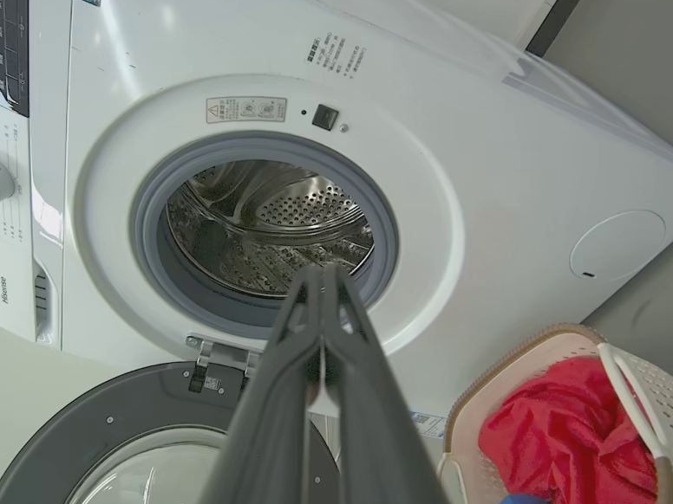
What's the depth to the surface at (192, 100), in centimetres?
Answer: 41.7 cm.
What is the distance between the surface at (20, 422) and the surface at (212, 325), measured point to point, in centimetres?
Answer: 86.6 cm.
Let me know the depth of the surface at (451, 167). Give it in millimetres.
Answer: 451 mm.
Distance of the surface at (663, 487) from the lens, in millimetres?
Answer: 343 mm.
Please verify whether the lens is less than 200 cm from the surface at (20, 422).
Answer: Yes.
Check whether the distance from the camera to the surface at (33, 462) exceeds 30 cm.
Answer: Yes.
